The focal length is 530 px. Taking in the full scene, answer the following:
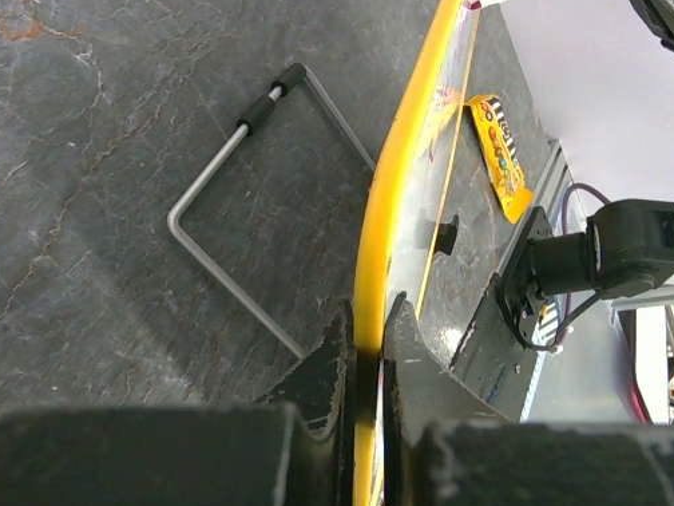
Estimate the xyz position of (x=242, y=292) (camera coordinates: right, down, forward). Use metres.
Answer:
(-0.045, 0.019, 0.260)

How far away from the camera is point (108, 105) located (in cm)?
22.6

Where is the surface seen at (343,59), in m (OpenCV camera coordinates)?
(0.005, -0.136, 0.367)

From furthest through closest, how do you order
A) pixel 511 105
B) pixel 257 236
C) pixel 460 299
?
pixel 511 105
pixel 460 299
pixel 257 236

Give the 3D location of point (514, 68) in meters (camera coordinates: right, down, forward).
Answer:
(0.237, -0.246, 0.680)

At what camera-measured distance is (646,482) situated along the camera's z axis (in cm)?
3.2

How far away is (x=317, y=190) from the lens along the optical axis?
1.049 ft

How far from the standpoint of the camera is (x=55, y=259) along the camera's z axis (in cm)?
19.9

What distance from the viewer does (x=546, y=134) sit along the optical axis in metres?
0.740

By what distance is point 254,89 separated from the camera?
293 mm

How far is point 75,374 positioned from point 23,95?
104mm

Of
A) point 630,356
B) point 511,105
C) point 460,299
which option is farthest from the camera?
point 630,356

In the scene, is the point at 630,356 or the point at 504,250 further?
the point at 630,356

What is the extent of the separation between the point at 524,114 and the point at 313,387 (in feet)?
2.225

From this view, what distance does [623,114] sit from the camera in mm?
711

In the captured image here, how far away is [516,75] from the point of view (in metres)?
0.686

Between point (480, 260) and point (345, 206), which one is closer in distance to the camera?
point (345, 206)

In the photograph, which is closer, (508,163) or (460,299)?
(460,299)

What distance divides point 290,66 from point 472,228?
0.244m

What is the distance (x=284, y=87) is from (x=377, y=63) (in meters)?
0.129

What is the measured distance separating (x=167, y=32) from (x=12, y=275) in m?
0.135

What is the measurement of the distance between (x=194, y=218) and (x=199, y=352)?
0.200 feet

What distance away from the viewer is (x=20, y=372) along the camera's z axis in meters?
0.184
